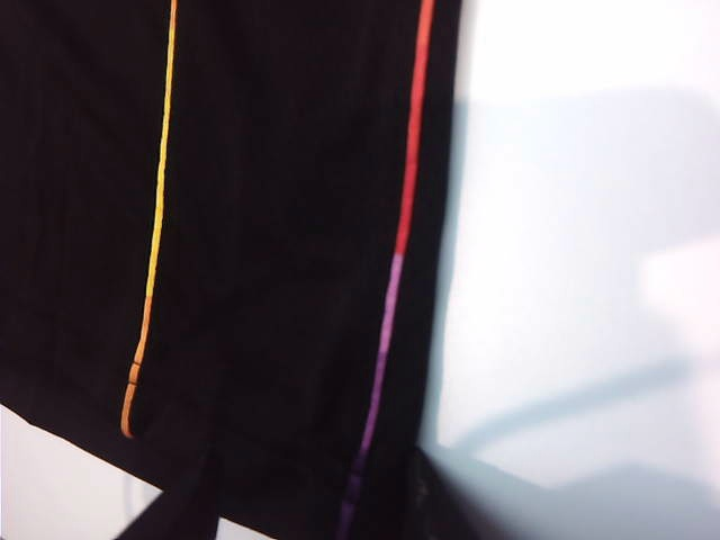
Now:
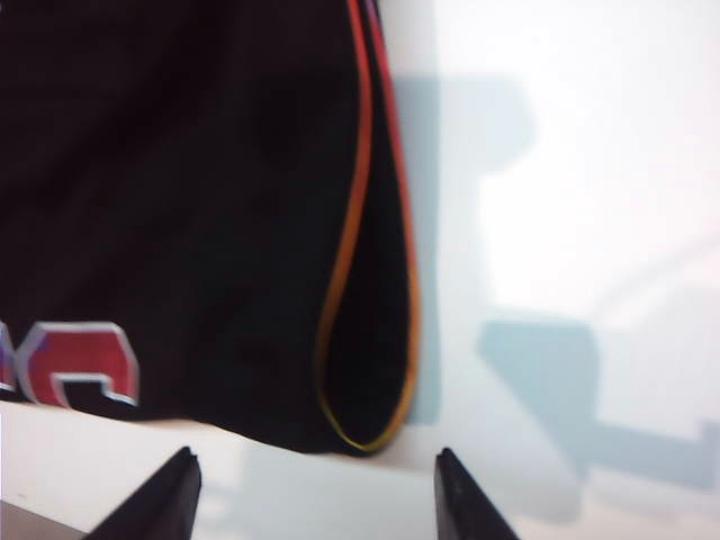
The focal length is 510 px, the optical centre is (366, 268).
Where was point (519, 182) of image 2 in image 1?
[674, 43]
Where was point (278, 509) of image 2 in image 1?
out of view
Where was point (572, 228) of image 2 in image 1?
out of view
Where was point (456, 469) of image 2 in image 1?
on the gripper
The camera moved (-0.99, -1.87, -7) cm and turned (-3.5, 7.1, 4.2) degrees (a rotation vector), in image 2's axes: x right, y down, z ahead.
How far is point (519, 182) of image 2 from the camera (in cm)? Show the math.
Match in image 1: (674, 43)
Lens distortion: small
With the camera's turn undone = (674, 43) rotated by (3.5, -7.1, -4.2) degrees = (584, 1)
Shift in y = 1 − 182 = -181 px
Pixels from centre = 1 − 268 = -267 px
Depth = (focal length × move down − pixels from centre × move ahead) ÷ shift = (510 × (-1.87) − (-267) × (-7)) ÷ (-181) = (-953.7 − 1869) ÷ (-181) = -2822.7 ÷ (-181) = 15.6 cm
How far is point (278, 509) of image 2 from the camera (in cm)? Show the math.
Match in image 1: out of view, so can't triangulate
Estimated depth ≈ 21.0 cm
